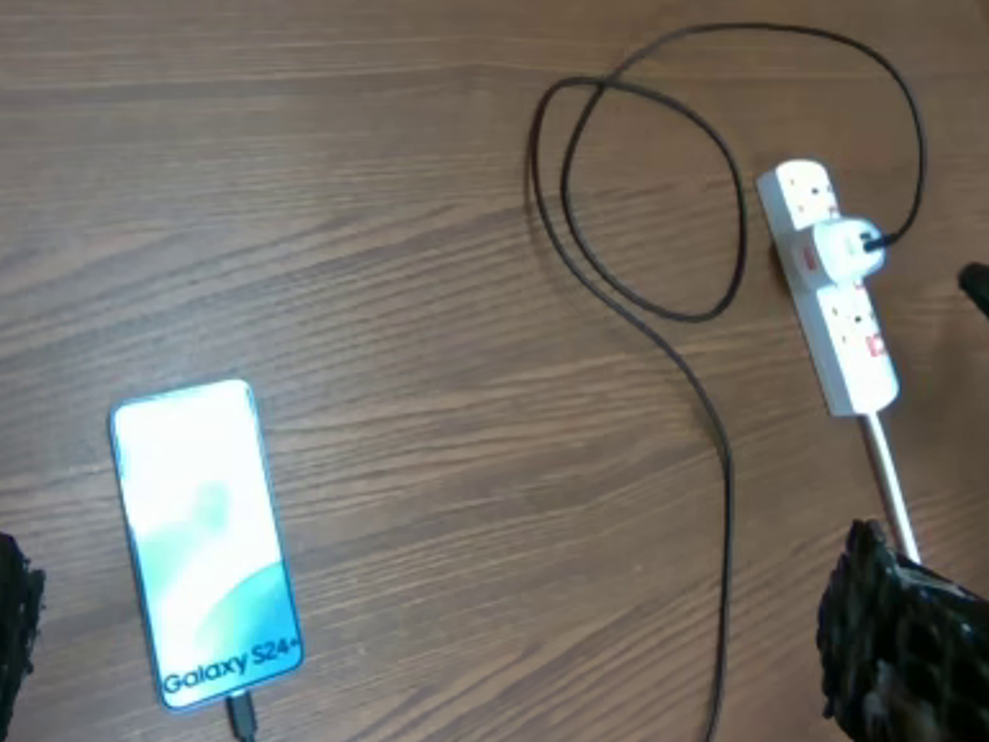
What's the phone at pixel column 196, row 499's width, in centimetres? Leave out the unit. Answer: 7.4
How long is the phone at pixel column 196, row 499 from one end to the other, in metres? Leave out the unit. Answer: 0.159
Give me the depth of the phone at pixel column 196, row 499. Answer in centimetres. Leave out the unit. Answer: 44.4
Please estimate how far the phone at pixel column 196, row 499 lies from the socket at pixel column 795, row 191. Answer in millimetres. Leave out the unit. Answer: 508
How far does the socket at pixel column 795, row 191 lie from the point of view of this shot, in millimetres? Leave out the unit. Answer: 669
